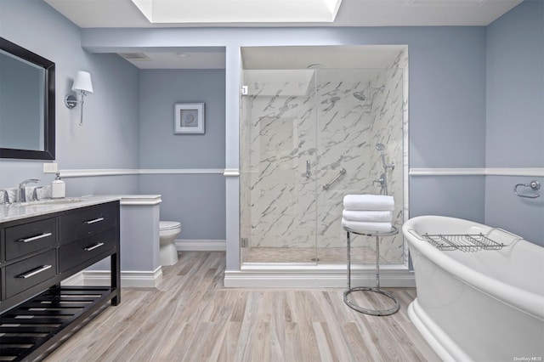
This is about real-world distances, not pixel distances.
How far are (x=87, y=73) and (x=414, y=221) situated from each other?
293 cm

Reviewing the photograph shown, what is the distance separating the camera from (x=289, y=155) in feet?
10.3

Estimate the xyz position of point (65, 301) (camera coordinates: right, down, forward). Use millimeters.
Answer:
(-1492, 871, 2207)

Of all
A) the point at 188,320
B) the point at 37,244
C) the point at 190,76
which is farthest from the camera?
the point at 190,76

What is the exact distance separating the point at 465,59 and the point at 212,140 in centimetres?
285

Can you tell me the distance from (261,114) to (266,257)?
1443 mm

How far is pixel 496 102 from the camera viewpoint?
2586 millimetres

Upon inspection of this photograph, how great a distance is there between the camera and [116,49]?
2814 mm

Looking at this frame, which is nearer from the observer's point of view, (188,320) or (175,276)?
(188,320)

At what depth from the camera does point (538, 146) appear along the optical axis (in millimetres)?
2172

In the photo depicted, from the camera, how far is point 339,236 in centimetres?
305

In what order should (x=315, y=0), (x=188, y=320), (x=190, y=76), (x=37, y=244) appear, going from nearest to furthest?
(x=37, y=244)
(x=188, y=320)
(x=315, y=0)
(x=190, y=76)

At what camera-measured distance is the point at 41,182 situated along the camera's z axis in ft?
7.49

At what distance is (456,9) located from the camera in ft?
7.98

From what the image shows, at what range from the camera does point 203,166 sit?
3.97m

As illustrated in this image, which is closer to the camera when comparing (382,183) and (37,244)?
(37,244)

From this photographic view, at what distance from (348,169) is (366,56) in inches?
44.4

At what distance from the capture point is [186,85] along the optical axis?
156 inches

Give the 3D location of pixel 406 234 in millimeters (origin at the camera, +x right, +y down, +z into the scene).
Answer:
(922, 369, 2086)

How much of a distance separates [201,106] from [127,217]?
1808 mm

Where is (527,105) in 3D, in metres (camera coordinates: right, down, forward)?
(1.89, -0.56, 2.26)

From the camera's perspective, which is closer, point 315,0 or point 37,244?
point 37,244

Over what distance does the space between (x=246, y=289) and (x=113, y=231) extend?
3.95ft
